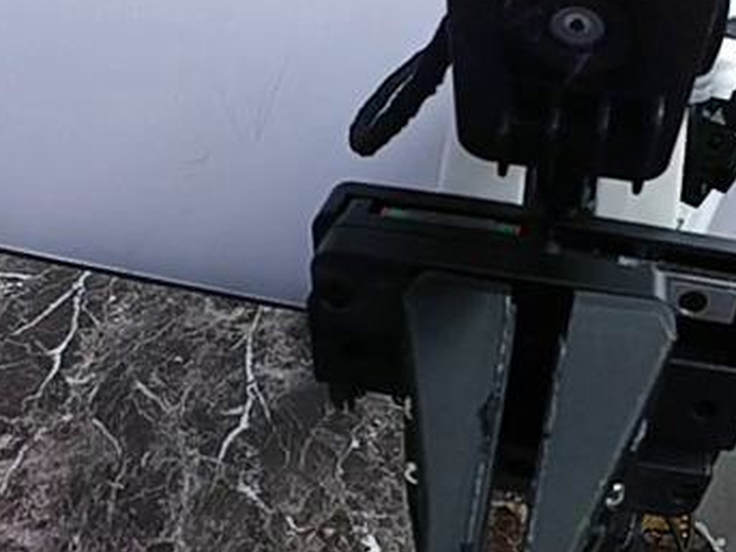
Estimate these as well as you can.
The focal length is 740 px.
Question: Where along the depth axis is the spot at pixel (494, 301), counting from the camera? Answer in cm. Leave out the unit.
Answer: 13.0

Question: How much is the distance from the spot at pixel (159, 308) to the spot at pixel (659, 458)? Answer in cm. Leave out the unit.
Answer: 55.7

Question: Answer this for the image: the spot at pixel (159, 308) closer to the camera than the spot at pixel (659, 458)?
Answer: No.

Question: If you measured straight from the spot at pixel (194, 443) to the spot at pixel (43, 260) with a ruler, what would you get? Answer in cm. Leave out the unit.
Answer: 28.9

Question: distance from camera to the spot at pixel (43, 260)? Answer in cm. Leave out the unit.
Answer: 68.0

Question: Which of the two, the spot at pixel (194, 443) or the spot at pixel (492, 428), is further from the camera?
Answer: spot at pixel (194, 443)

